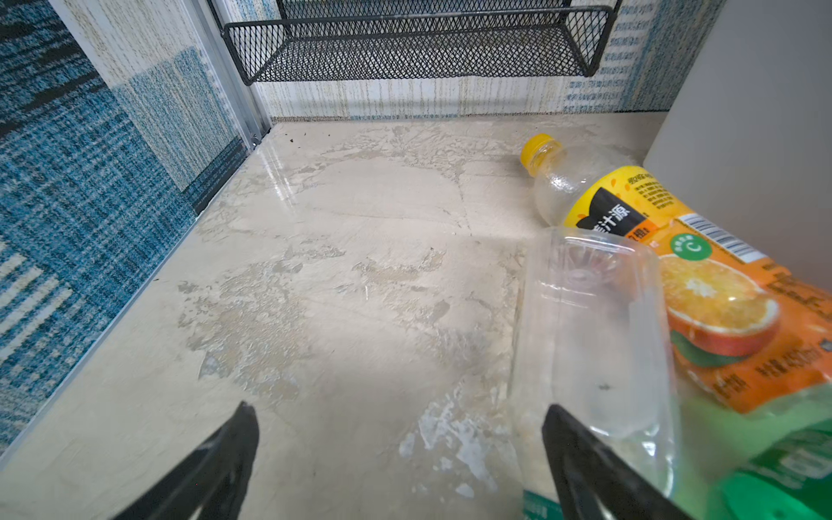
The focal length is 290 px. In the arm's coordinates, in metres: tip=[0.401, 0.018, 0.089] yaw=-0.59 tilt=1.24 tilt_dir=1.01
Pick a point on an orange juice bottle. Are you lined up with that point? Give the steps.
Orange juice bottle: at (675, 270)
Where the gripper would land if lowered straight down: (408, 468)
Gap right in the picture ≈ 0.140 m
Gap up in the picture ≈ 0.065 m
Picture right, in the arm's axes = (cos(yaw), sin(yaw)) = (cos(-0.59), sin(-0.59)) = (0.831, -0.556)
Picture up, in the arm's axes = (-sin(yaw), cos(yaw)) = (0.556, 0.831)
Move = gap right · picture right + gap up · picture up = 0.140 · (0.831, -0.556) + 0.065 · (0.556, 0.831) = (0.152, -0.024) m
Target = tip + move = (0.401, 0.018) + (0.152, -0.024) = (0.553, -0.006) m
Distance to move = √(0.152² + (-0.024)²) = 0.154 m
Lined up (within 0.02 m)? 0.154 ≥ 0.02, so no
